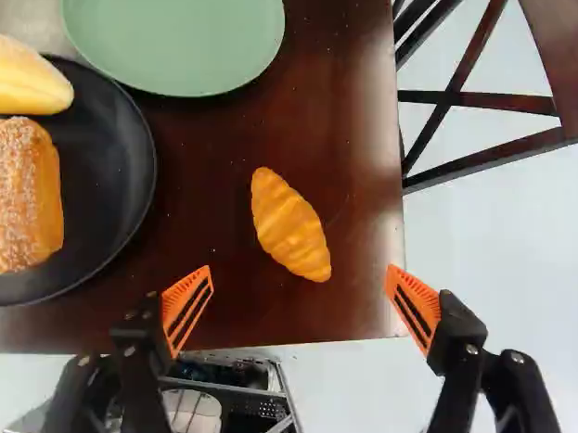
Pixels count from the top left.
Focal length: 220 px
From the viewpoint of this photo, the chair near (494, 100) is 392 mm away.
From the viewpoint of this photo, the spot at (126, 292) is 224 mm away.
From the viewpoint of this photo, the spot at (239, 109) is 285 mm away.
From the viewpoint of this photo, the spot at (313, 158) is 288 mm away.
